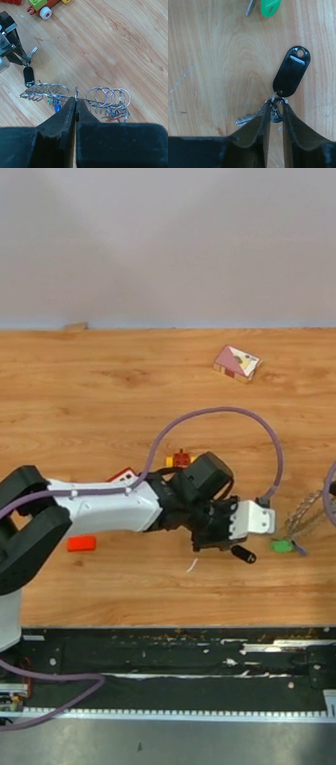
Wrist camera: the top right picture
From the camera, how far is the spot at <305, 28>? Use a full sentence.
In this image, the depth of the spot at <305, 28> is roughly 144 millimetres.
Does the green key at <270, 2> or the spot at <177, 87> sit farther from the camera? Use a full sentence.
Seen from the camera, of the green key at <270, 2> and the spot at <177, 87> the further one is the spot at <177, 87>.
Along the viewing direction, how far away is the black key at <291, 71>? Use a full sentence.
The camera depth at the black key at <291, 71> is 149 millimetres.
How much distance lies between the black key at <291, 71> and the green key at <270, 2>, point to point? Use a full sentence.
The straight-line distance between the black key at <291, 71> and the green key at <270, 2> is 59 millimetres.
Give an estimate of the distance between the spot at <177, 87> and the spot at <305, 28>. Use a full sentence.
Going straight from the spot at <177, 87> to the spot at <305, 28> covers 134 millimetres.
